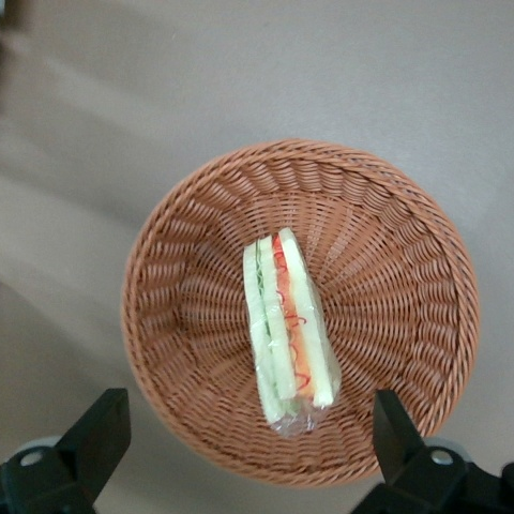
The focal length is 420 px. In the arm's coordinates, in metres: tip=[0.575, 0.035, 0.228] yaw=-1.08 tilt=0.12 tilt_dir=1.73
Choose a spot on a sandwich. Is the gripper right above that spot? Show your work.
Sandwich: pixel (286, 329)
Spot straight below the gripper: (289, 308)
Error right in the image ≈ -0.002 m
Error up in the image ≈ -0.014 m
Image right, in the arm's axes = (cos(yaw), sin(yaw)) = (cos(-1.08), sin(-1.08)) = (0.471, -0.882)
Image up, in the arm's axes = (-sin(yaw), cos(yaw)) = (0.882, 0.471)
Move = error right × image right + error up × image up = -0.002 × (0.471, -0.882) + (-0.014) × (0.882, 0.471) = (-0.013, -0.005) m
New position = tip + move = (0.575, 0.035) + (-0.013, -0.005) = (0.562, 0.030) m
Length of the move = √((-0.013)² + (-0.005)²) = 0.014 m
Lined up (within 0.02 m)? 0.014 < 0.02, so yes
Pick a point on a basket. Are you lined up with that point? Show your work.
Basket: pixel (379, 311)
Spot straight below the gripper: (289, 308)
Error right in the image ≈ 0.074 m
Error up in the image ≈ -0.019 m
Image right, in the arm's axes = (cos(yaw), sin(yaw)) = (cos(-1.08), sin(-1.08)) = (0.471, -0.882)
Image up, in the arm's axes = (-sin(yaw), cos(yaw)) = (0.882, 0.471)
Move = error right × image right + error up × image up = 0.074 × (0.471, -0.882) + (-0.019) × (0.882, 0.471) = (0.018, -0.074) m
New position = tip + move = (0.575, 0.035) + (0.018, -0.074) = (0.593, -0.039) m
Length of the move = √(0.018² + (-0.074)²) = 0.076 m
Lined up (within 0.02 m)? 0.076 ≥ 0.02, so no
